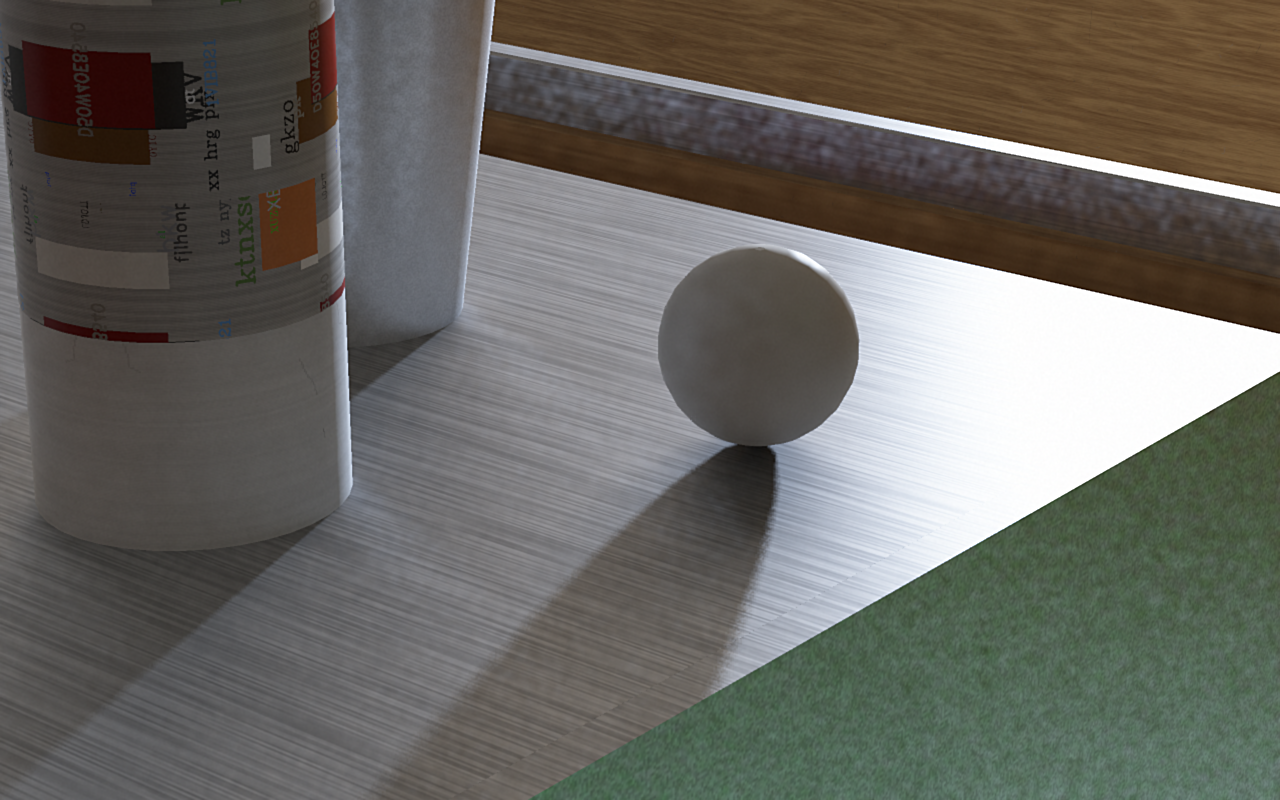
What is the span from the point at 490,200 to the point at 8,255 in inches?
4.83

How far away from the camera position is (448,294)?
2.048 feet

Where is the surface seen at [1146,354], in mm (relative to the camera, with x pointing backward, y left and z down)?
(-610, -110, -10)

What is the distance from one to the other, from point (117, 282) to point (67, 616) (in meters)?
0.059

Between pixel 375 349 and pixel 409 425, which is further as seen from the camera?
pixel 375 349

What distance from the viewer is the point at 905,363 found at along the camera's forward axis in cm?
60.4

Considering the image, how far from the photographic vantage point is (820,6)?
4.160 meters

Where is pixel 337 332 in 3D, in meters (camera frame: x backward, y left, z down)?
(-0.520, 0.056, -0.012)

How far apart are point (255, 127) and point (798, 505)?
4.91 inches

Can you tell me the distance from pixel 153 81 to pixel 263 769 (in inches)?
4.86

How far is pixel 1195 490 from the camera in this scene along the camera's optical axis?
0.579m

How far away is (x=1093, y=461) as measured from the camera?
0.550 meters

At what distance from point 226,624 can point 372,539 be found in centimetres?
4.3

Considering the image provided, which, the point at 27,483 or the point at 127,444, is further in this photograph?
the point at 27,483

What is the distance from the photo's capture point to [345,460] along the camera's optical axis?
1.742 ft

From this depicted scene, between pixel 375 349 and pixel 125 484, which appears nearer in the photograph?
pixel 125 484

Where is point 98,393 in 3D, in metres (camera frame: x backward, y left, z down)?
(-0.502, 0.097, -0.001)

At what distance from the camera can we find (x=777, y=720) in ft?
1.548

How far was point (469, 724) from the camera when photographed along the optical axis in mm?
446

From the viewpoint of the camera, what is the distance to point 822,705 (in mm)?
482

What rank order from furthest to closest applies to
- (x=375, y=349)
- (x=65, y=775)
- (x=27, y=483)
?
(x=375, y=349) > (x=27, y=483) > (x=65, y=775)

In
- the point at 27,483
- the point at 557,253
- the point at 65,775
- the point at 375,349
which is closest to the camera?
the point at 65,775

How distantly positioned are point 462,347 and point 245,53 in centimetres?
14.2
